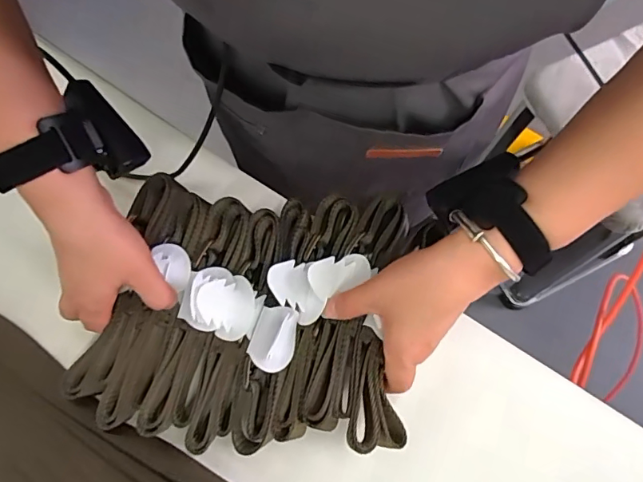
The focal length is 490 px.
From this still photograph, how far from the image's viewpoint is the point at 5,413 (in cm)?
41.5

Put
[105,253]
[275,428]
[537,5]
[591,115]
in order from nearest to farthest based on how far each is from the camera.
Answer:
[537,5], [591,115], [105,253], [275,428]

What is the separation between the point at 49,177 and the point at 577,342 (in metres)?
0.754

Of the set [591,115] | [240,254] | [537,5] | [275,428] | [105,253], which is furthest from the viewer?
[240,254]

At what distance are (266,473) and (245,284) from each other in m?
0.159

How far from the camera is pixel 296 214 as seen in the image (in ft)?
1.410

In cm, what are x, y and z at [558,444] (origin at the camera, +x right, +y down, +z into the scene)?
(19.5, 16.8, 39.2)

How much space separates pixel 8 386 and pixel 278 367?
0.763 ft

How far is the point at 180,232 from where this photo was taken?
428 mm

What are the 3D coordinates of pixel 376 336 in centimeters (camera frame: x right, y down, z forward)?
(4.2, 7.3, 37.2)

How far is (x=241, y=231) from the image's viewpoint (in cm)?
42.5

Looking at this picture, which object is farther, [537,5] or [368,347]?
[368,347]

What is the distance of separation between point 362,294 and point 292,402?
10.6cm

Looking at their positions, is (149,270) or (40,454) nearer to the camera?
(149,270)

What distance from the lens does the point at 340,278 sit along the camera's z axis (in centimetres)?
38.9

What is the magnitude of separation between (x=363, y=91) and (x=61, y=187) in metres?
0.232

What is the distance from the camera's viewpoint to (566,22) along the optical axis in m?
0.237

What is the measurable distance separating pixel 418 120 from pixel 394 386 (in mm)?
223

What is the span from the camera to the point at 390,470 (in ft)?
1.330

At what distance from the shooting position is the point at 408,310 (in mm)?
322

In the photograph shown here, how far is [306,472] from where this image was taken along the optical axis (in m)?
0.408

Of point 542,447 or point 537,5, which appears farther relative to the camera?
point 542,447

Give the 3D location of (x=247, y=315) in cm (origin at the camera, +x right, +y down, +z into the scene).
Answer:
(-5.9, 6.0, 39.7)
